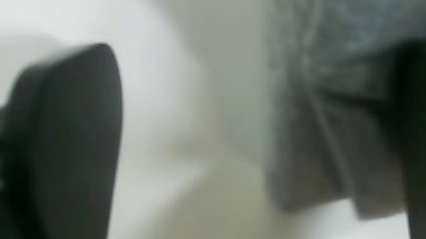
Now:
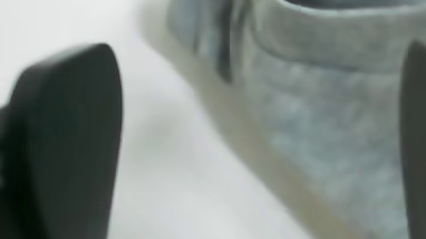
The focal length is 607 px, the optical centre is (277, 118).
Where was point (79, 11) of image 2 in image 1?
out of view
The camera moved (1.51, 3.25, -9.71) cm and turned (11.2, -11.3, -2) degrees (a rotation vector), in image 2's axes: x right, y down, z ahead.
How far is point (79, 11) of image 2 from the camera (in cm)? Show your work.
Match in image 1: out of view, so can't triangulate
Depth: about 22.7 cm
